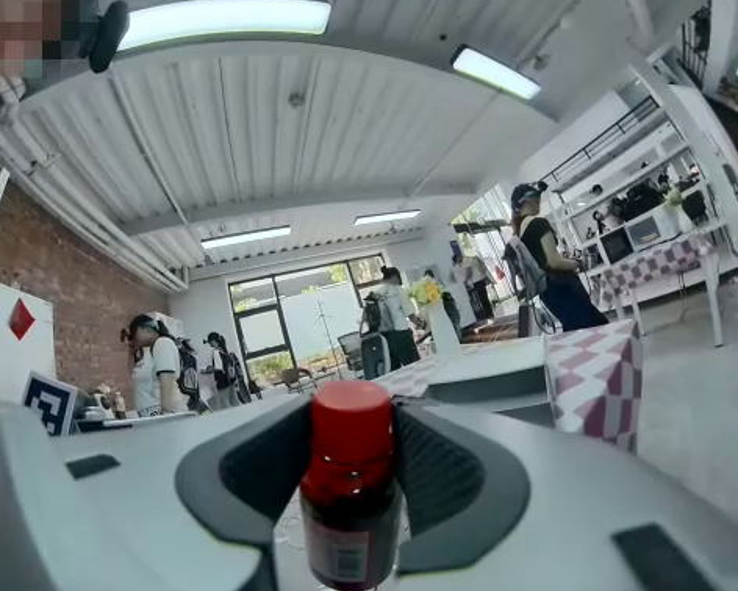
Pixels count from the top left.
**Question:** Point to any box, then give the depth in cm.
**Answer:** column 494, row 366, 43 centimetres

